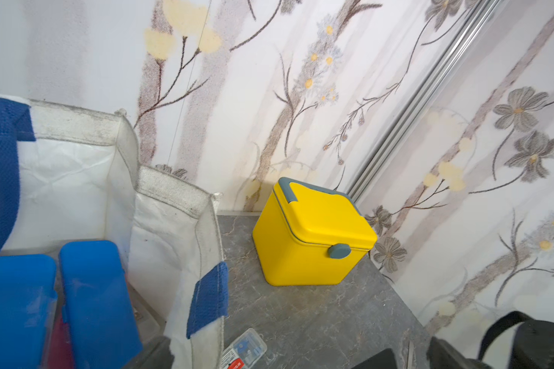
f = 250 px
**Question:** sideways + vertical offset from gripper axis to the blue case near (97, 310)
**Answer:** 7.5 inches left, 4.1 inches down

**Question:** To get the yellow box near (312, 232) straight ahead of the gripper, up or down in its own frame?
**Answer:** down

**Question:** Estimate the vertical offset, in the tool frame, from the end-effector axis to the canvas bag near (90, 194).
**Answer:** 0.8 inches down

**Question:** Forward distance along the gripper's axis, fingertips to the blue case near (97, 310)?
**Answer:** 4.3 inches

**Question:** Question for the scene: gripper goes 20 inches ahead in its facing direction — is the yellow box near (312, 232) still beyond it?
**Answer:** no

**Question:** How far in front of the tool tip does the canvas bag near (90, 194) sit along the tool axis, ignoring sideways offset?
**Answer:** 6.8 inches

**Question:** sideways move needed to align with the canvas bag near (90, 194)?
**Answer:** 8.4 inches left

